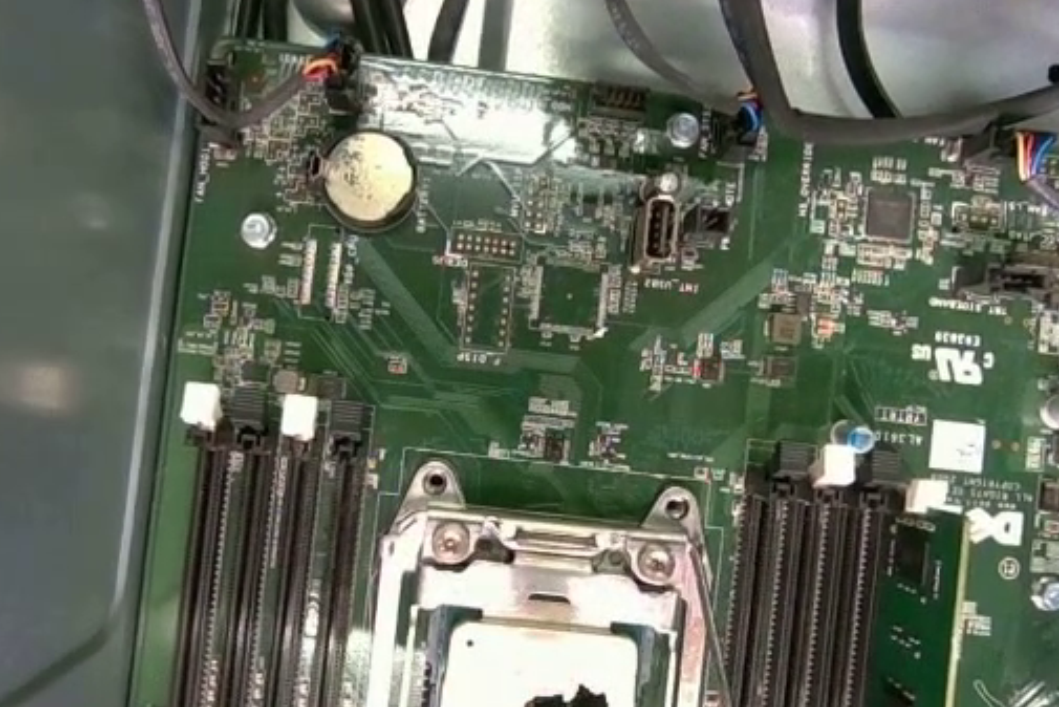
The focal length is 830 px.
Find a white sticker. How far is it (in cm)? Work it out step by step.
Position in the image: (957, 441)
Opposite edges: (932, 444), (984, 449)
Size in pixels = sqrt((984 - 932)^2 + (449 - 444)^2) = 52 px
Physical size ≈ 1.3 cm
Distance from the camera = focal length * physical size / size in pixels = 830 * 1.3 / 52 = 20.8 cm
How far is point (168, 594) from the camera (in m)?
0.184
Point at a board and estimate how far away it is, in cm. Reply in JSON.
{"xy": [491, 334], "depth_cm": 19.1}
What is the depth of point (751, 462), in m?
0.194
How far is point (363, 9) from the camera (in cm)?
20.0
